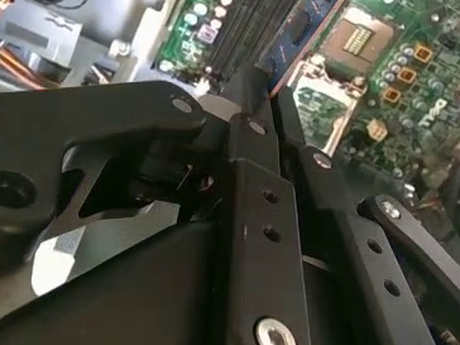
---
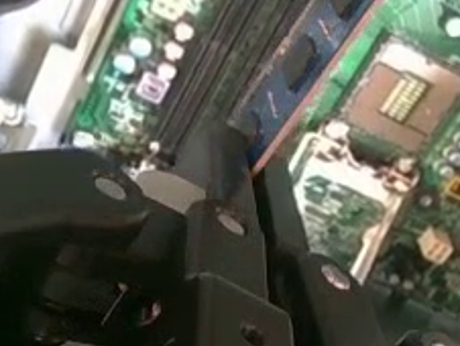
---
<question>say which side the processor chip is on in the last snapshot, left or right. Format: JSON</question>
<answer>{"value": "right"}</answer>
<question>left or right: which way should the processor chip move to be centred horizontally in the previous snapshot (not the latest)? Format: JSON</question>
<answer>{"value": "left"}</answer>
